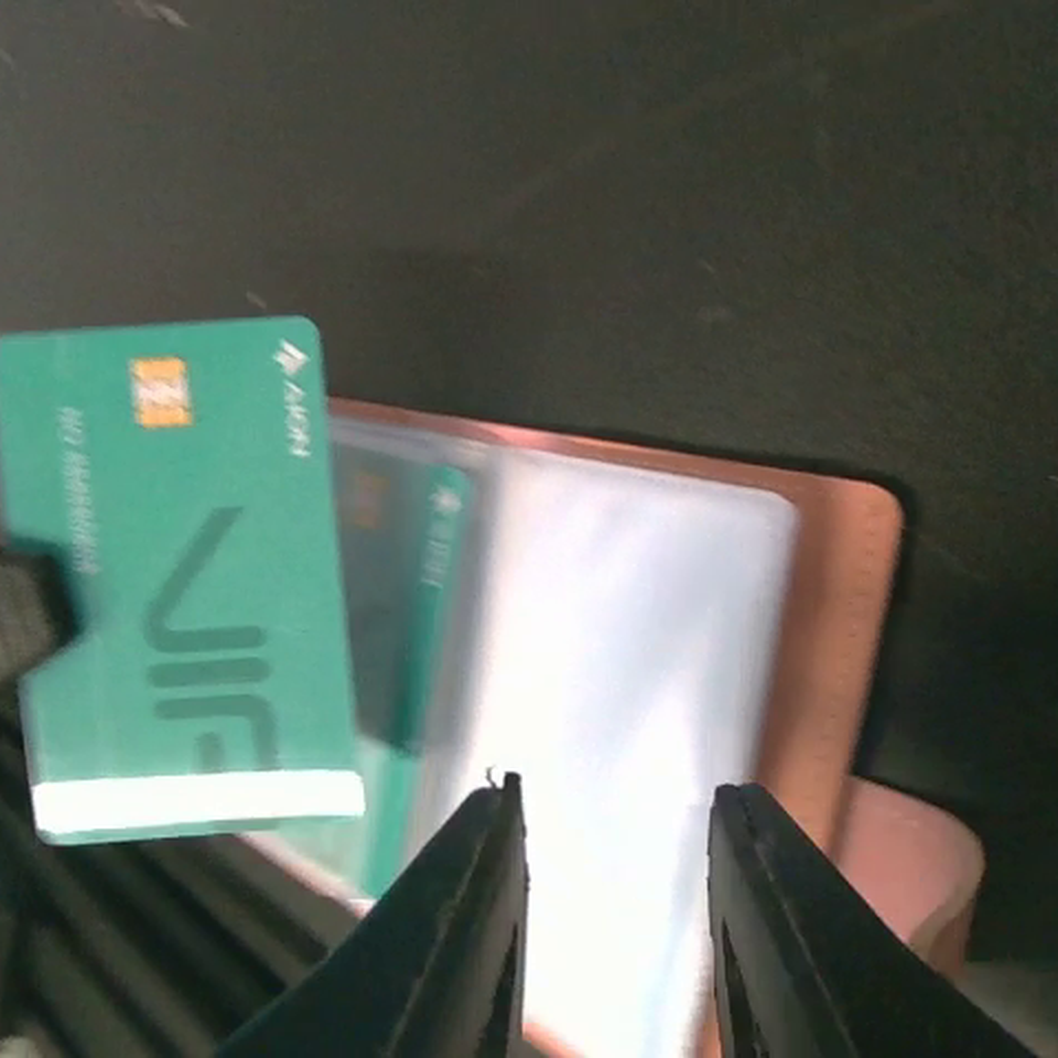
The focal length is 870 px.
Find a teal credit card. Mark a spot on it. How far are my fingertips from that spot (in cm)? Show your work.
Where the fingertips would meet: pixel (617, 832), depth: about 9.6 cm
Teal credit card: pixel (173, 574), depth: about 14.1 cm
Ahead = object depth - fingertip depth = 14.1 - 9.6 = 4.5 cm
Right of the fingertips: about -7.2 cm
Down from the fingertips: about -2.6 cm
Straight-line distance = sqrt(ahead^2 + right^2 + down^2) = sqrt(4.5^2 + (-7.2)^2 + (-2.6)^2) = 8.9 cm
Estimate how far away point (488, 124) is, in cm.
17.2
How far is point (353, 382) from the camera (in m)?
0.192
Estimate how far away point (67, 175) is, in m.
0.286
